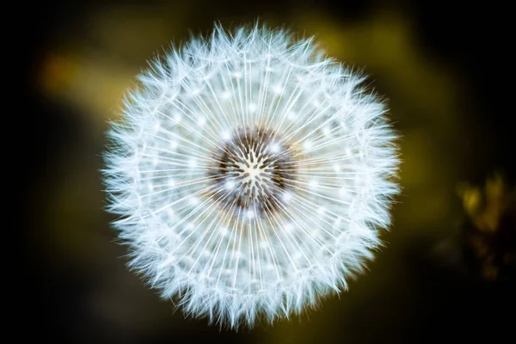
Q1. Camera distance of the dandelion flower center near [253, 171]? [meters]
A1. It's 0.063 m away.

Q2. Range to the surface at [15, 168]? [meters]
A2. I'd estimate 0.073 m.

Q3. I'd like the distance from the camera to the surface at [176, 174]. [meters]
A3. The depth is 0.064 m.

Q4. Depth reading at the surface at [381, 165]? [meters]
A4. Approximately 0.067 m.

